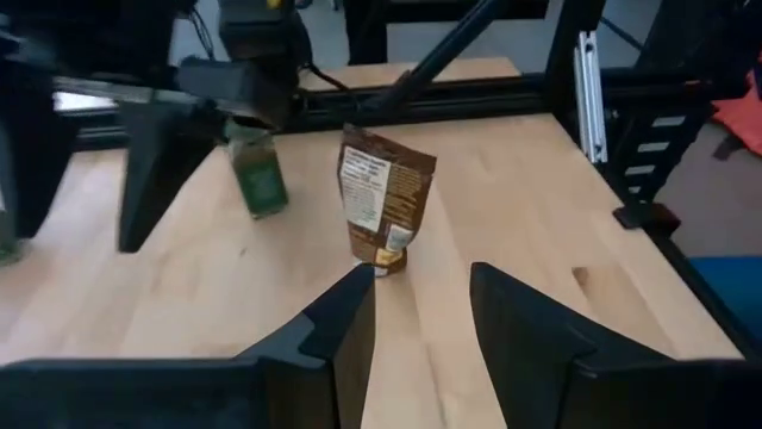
How far are the fingers' ends from the packet at 385,171 in mm?
183mm
